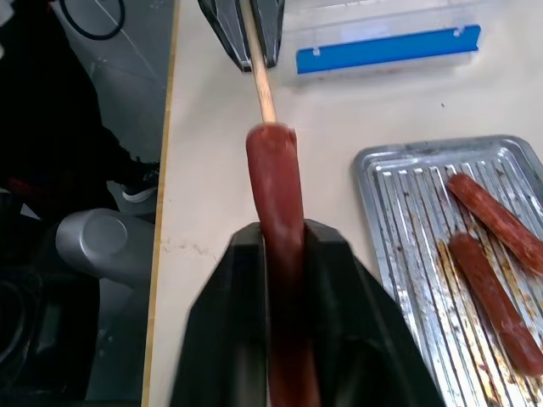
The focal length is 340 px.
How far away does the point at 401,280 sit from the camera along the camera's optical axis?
228mm

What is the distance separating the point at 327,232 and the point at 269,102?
0.169ft

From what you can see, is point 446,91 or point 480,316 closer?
point 480,316

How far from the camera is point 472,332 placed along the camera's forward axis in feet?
0.687

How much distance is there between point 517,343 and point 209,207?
22.8 cm

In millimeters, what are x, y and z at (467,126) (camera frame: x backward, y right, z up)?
(-279, 170, 65)

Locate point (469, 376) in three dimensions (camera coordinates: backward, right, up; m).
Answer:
(-0.200, 0.123, -0.105)

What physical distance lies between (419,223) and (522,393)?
4.54 inches

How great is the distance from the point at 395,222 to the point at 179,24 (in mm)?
345

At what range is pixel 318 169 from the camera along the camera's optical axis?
28.4 cm

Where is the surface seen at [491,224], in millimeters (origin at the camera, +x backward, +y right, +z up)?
(-228, 155, -14)

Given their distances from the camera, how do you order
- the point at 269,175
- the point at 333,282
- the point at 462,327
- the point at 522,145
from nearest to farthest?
the point at 333,282
the point at 269,175
the point at 462,327
the point at 522,145

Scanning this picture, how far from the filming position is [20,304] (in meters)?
0.320

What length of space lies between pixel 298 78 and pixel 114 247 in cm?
29.3

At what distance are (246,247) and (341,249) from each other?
0.071 feet

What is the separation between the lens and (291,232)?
0.087 metres

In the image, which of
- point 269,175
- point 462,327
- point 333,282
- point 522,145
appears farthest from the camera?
point 522,145

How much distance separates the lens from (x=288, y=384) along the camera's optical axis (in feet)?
0.268

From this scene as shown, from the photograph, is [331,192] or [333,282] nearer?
[333,282]

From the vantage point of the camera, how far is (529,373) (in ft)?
0.620

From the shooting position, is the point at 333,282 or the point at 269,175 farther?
the point at 269,175

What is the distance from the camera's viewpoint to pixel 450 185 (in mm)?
248

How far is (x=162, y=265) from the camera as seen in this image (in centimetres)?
26.0
